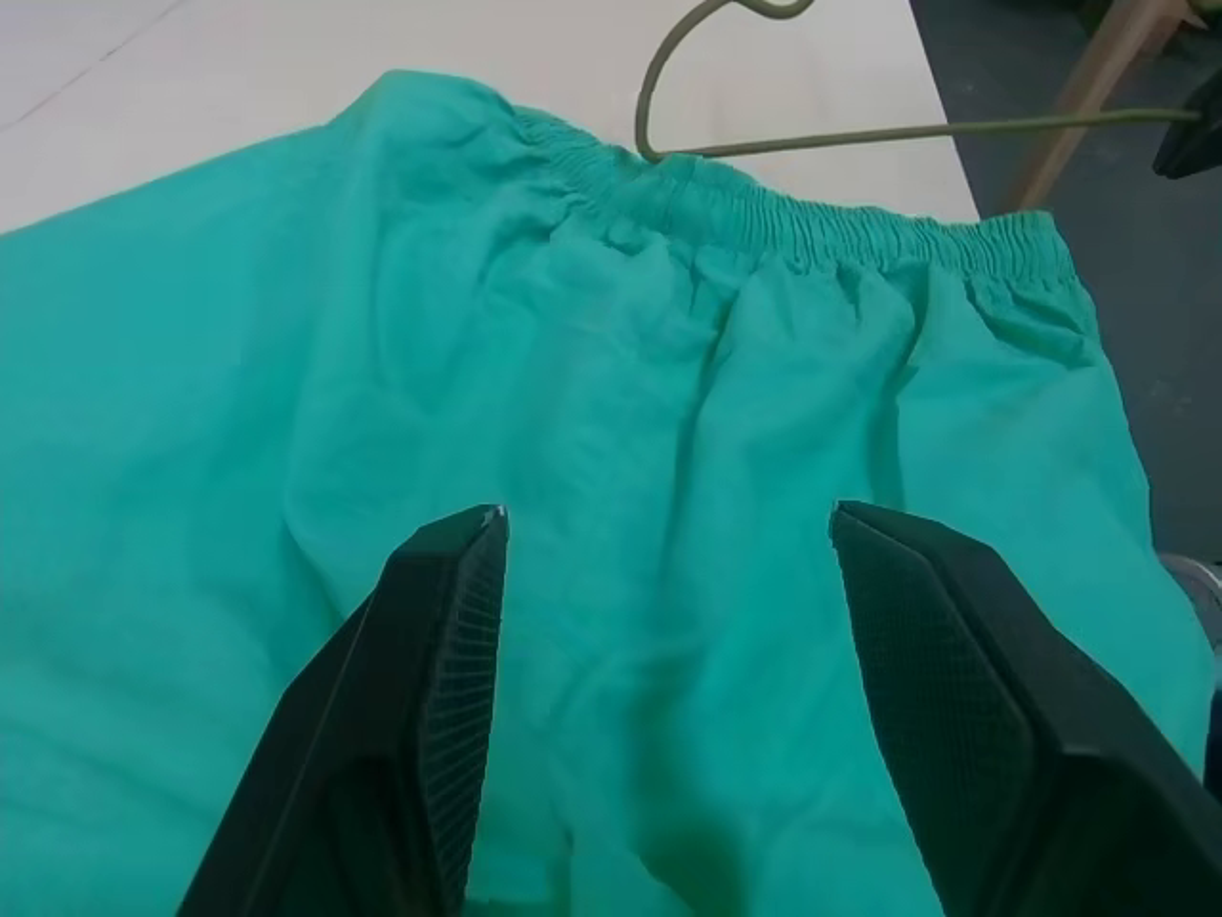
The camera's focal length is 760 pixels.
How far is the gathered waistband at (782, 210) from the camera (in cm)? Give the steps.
Real size ≈ 18.4 cm
Edge pixels: (554, 164), (1074, 270)
Size in the image = √((1074 − 554)² + (270 − 164)²) = 531 px
Distance from the camera = focal length × real size ÷ size in the image = 760 × 18.4 ÷ 531 = 26.3 cm
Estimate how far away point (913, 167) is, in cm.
33.3
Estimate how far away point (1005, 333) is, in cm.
24.2
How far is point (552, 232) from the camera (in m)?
0.243
